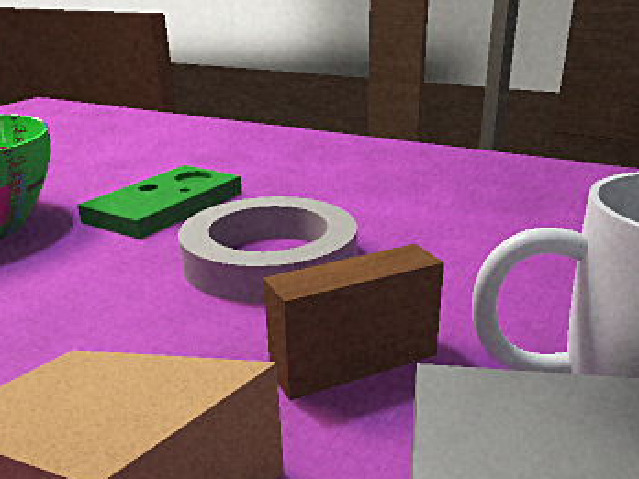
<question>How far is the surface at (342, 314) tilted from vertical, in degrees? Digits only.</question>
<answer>0</answer>
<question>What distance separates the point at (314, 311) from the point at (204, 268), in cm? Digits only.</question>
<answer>12.0</answer>
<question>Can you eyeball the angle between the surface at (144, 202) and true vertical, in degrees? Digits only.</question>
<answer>90</answer>
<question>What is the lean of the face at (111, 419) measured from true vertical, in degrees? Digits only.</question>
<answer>70</answer>
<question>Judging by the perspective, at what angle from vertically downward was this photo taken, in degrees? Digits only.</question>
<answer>66</answer>
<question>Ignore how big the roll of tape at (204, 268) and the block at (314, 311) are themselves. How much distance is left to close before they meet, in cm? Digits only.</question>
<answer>6.0</answer>
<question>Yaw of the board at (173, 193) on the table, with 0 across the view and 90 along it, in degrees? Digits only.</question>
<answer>57</answer>
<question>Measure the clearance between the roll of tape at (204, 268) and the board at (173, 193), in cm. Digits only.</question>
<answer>4.5</answer>
